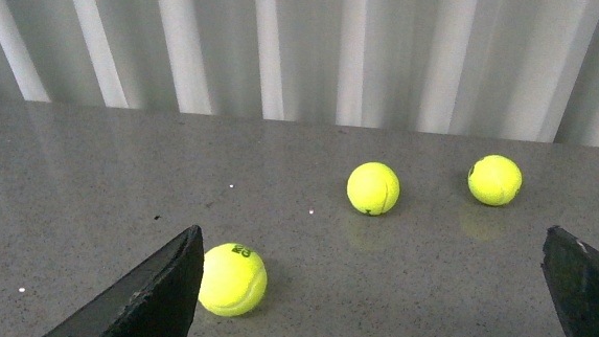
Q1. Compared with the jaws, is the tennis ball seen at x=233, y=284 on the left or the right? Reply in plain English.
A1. Going by the photo, left.

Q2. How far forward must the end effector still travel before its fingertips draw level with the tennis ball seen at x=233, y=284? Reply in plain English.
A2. About 19.0 cm.

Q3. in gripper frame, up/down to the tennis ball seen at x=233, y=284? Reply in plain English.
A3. Jog 21.7 cm down.

